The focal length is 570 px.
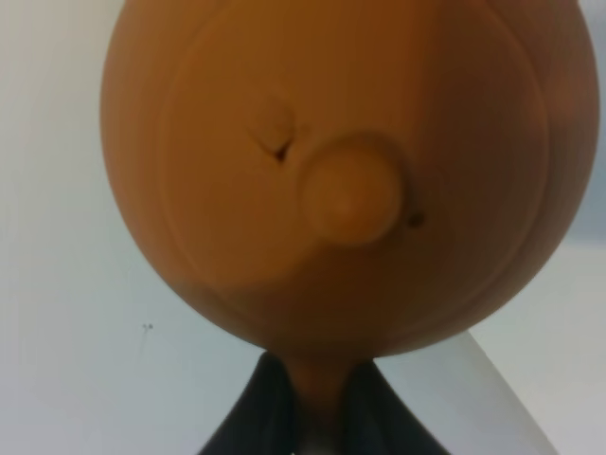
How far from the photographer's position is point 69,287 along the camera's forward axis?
0.773ft

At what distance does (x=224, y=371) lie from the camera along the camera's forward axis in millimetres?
246

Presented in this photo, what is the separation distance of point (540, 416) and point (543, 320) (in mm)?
53

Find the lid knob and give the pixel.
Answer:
[350, 198]

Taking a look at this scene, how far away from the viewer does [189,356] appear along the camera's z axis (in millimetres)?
244

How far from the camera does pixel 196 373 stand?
24.7cm

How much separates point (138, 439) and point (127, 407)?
0.018m

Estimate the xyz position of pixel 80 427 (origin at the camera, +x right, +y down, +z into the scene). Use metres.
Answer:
(-0.099, 0.091, 0.260)

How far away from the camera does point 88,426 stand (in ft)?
0.853

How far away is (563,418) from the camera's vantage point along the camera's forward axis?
23.8 centimetres

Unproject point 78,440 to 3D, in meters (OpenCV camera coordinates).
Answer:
(-0.101, 0.097, 0.263)

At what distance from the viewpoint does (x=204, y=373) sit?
24.6 centimetres

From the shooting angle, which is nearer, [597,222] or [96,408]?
[597,222]

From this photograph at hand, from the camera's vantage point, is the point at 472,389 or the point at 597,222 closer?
the point at 597,222

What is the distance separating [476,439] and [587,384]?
2.46 inches

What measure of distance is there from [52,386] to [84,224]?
0.079 m

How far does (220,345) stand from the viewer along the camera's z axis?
0.242 meters
